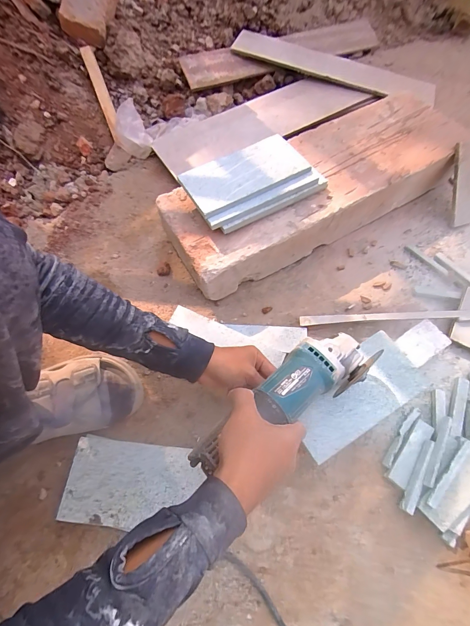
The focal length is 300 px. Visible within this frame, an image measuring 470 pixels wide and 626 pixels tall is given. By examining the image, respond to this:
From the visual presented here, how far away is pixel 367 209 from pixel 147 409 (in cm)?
52.7

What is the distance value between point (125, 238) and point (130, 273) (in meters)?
0.090

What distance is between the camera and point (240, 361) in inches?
15.92

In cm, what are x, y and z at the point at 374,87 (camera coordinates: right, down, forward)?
(37.1, -60.1, 79.9)

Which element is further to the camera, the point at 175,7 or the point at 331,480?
the point at 175,7

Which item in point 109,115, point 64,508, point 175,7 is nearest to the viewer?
point 64,508

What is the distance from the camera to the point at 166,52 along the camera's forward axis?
0.790m

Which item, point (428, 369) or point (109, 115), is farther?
point (109, 115)

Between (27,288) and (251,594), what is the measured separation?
0.441 meters

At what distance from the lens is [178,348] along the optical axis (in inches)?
15.31

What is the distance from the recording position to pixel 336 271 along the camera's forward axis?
1.903 ft

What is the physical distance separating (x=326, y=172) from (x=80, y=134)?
59.2 centimetres

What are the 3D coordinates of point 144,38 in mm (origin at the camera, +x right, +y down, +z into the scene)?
(-239, -725, 782)

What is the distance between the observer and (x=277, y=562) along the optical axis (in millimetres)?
391

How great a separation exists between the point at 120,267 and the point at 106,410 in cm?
28.5

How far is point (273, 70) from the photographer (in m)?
0.823

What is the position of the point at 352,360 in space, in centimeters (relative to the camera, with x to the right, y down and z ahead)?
(14.8, 5.9, 38.3)

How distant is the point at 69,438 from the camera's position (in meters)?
0.459

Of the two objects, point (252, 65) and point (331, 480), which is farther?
point (252, 65)

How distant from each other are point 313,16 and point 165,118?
0.551 meters

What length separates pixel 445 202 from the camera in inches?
25.43

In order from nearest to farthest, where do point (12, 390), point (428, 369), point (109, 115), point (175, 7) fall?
point (12, 390) < point (428, 369) < point (109, 115) < point (175, 7)

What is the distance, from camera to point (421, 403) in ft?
1.544
